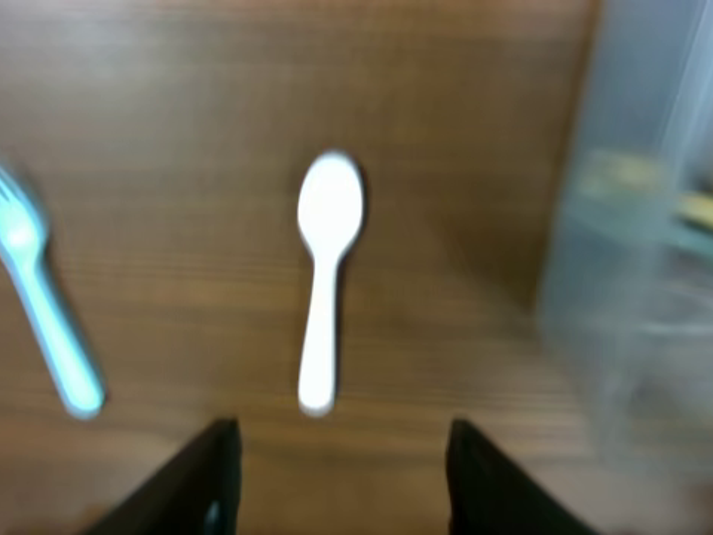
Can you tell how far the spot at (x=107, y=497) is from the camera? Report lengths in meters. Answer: approximately 0.338 meters
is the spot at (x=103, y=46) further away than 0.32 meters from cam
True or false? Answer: false
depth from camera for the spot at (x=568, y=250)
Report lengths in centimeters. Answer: approximately 27.4 centimeters
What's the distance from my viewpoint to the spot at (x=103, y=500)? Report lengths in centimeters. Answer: approximately 33.9 centimeters
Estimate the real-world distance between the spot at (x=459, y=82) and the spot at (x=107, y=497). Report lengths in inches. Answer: approximately 14.1 inches
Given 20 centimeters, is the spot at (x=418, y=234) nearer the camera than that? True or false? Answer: false
